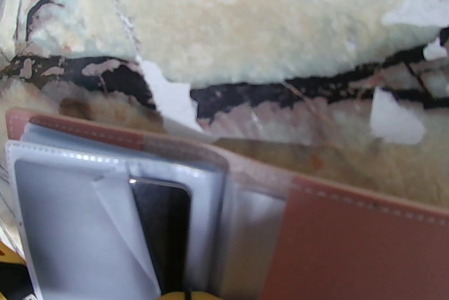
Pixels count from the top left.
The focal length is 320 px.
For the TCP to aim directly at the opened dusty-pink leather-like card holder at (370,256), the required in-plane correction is 3.8 centimeters to the right and 3.2 centimeters up.
